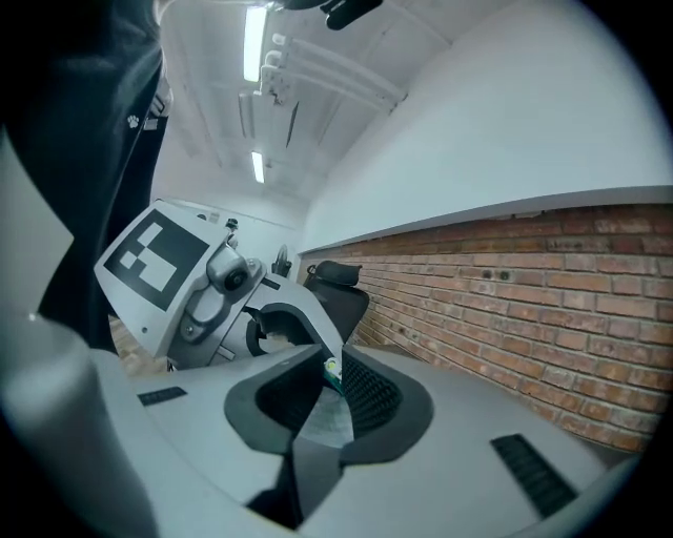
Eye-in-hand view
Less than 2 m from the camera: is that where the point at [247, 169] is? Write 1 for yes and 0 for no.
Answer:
0
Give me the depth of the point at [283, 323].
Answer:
139 mm.
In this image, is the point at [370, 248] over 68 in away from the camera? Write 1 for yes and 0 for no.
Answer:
0
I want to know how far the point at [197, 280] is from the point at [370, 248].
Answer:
1312 mm.
